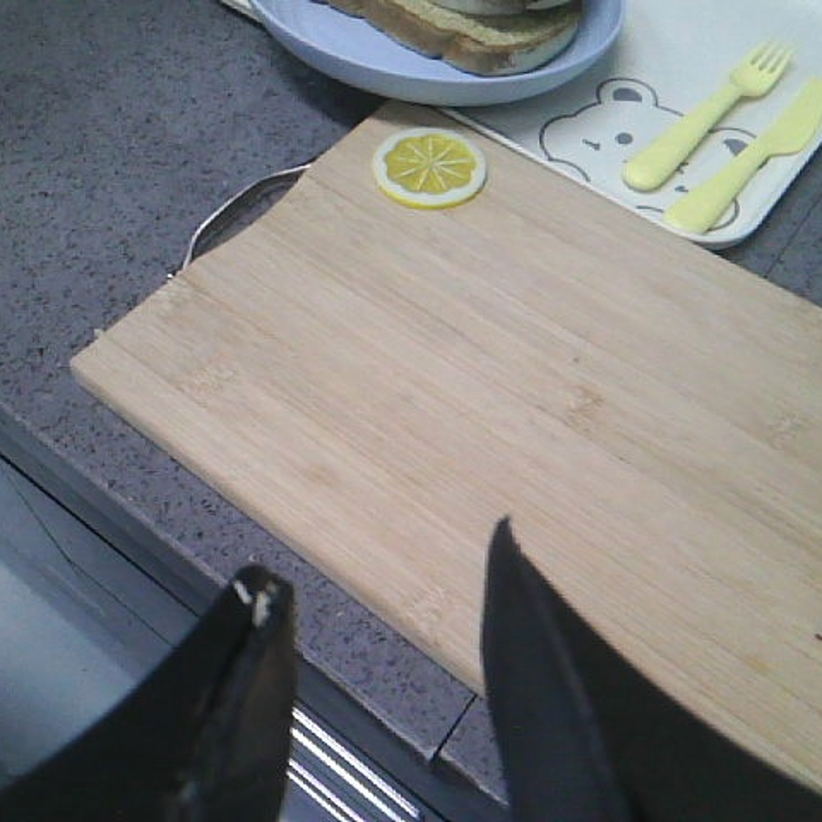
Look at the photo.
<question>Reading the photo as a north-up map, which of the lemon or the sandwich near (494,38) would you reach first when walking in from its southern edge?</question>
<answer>The lemon.</answer>
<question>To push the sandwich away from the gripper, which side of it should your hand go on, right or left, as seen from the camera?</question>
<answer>Left.</answer>
